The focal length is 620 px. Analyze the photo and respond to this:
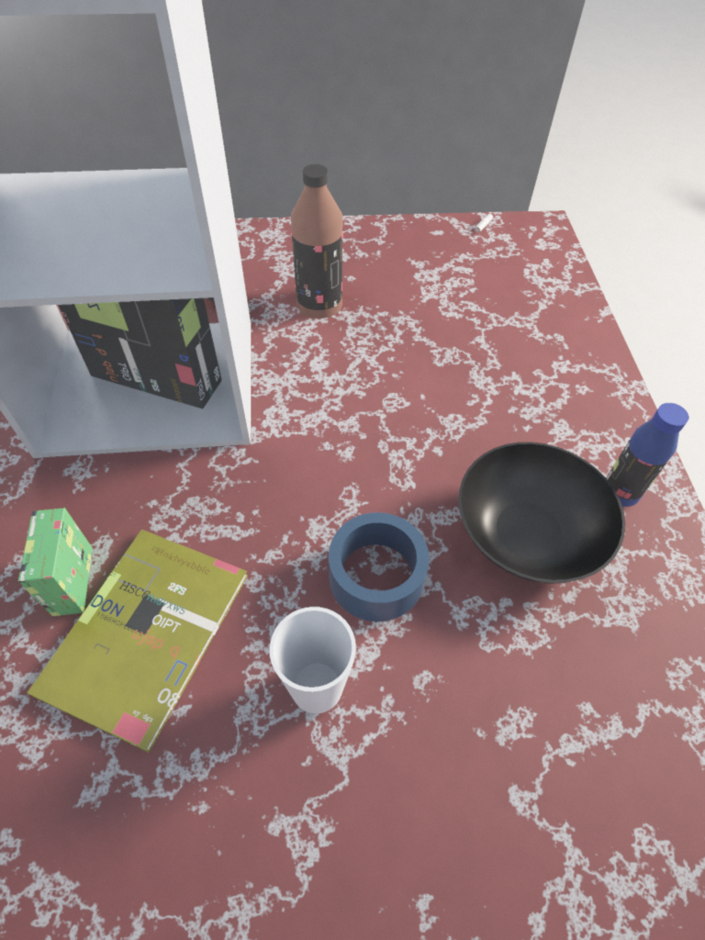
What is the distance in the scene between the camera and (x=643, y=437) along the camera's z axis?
0.64 m

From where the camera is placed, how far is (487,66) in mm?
1039

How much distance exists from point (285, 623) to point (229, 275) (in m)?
0.36

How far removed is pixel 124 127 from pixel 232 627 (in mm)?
923

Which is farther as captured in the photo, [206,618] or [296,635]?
[206,618]

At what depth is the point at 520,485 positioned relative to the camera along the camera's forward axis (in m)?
0.71

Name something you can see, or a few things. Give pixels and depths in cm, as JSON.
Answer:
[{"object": "box", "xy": [56, 562], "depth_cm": 57.1}, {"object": "bottle", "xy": [317, 247], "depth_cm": 79.3}]

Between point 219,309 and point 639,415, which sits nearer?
point 219,309

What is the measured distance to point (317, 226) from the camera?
773 mm

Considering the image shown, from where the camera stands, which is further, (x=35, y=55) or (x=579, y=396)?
(x=35, y=55)

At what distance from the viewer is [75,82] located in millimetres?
1014

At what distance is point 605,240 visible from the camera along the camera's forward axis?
7.255ft

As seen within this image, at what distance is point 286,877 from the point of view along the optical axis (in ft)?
1.65

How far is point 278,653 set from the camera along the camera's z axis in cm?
51.8

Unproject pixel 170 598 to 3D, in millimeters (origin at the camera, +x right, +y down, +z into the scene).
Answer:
(-185, 131, 628)

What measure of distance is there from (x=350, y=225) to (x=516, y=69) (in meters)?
0.39

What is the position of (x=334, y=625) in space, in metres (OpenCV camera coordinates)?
(-0.015, 0.133, 0.528)

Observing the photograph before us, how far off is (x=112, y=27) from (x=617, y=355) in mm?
910
